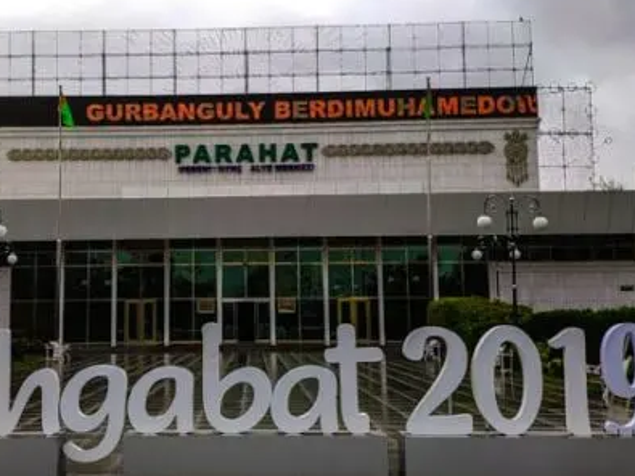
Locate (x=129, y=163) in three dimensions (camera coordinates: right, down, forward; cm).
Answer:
(-1141, -455, 5446)

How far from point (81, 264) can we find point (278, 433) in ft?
138

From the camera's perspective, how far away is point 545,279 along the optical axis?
2098 inches

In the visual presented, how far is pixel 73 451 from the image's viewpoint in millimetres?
11480

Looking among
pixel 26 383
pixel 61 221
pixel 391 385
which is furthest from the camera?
pixel 61 221

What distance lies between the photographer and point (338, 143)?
55.5 metres

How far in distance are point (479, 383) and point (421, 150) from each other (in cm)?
4468

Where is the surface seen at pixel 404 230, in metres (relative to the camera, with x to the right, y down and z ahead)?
(4.66, -0.40, 50.59)

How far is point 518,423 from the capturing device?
469 inches

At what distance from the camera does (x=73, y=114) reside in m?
54.5

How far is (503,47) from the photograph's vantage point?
2346 inches

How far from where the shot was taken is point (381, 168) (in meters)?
55.4

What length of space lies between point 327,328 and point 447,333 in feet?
133

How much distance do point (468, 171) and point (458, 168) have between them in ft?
1.99

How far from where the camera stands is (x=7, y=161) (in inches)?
2126

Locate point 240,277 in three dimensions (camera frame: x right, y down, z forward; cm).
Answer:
(-444, 226, 5221)

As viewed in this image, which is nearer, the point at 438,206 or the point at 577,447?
the point at 577,447

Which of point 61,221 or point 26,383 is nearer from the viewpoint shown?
point 26,383

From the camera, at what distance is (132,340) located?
5131 cm

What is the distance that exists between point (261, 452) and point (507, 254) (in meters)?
42.6

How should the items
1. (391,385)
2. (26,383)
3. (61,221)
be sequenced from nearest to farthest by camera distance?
(26,383) → (391,385) → (61,221)

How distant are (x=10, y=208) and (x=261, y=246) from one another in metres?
14.2
